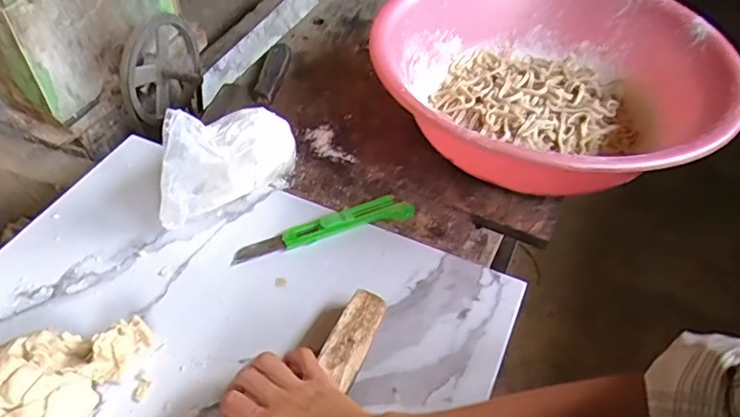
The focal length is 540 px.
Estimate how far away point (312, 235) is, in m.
0.562
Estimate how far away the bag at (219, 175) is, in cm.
56.8
